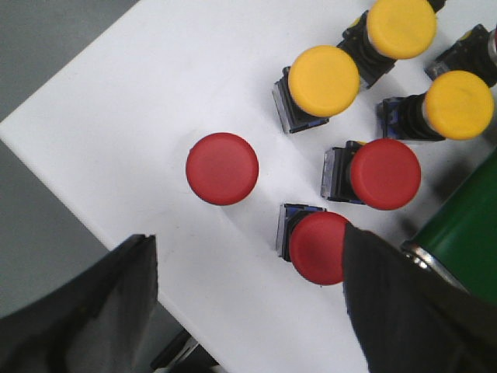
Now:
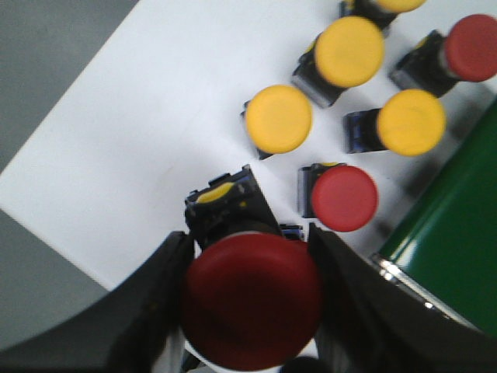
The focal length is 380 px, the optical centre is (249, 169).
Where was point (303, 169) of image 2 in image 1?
[333, 149]
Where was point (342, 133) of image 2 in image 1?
[375, 121]
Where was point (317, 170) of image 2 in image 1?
[352, 148]
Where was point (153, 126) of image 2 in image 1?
[181, 87]
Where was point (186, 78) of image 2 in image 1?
[222, 42]
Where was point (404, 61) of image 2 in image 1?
[449, 52]
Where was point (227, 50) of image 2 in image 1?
[267, 20]
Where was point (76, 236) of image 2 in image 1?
[84, 190]
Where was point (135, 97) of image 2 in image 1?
[167, 54]
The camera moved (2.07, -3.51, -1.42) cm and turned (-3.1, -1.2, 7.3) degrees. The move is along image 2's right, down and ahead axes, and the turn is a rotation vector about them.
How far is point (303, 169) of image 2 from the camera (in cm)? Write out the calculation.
Same point in image 1: (333, 149)
Lens distortion: small
Without the rotation = (333, 149) rotated by (3.1, 1.2, -7.3) degrees = (337, 117)
Parallax in y = 117 - 169 = -52 px
Pixels from centre = 117 - 169 = -52 px
Depth = (focal length · move down - pixels from centre · move ahead) / parallax = (380 · (-3.51) - (-52) · (-1.42)) / (-52) = (-1333.8 - 73.84) / (-52) = -1407.64 / (-52) = 27.1 cm
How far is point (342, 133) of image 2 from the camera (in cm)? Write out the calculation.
Same point in image 1: (375, 121)
Lens distortion: small
Without the rotation = (375, 121) rotated by (3.1, 1.2, -7.3) degrees = (377, 83)
Parallax in y = 83 - 133 = -50 px
Pixels from centre = 83 - 169 = -86 px
Depth = (focal length · move down - pixels from centre · move ahead) / parallax = (380 · (-3.51) - (-86) · (-1.42)) / (-50) = (-1333.8 - 122.12) / (-50) = -1455.92 / (-50) = 29.1 cm
